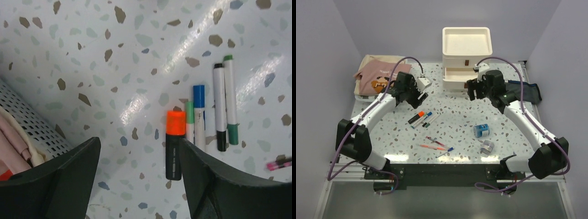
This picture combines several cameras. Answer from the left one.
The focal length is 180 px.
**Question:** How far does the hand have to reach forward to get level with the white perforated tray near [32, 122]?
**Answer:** 7.5 cm

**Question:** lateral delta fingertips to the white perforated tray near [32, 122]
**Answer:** left by 15.8 cm

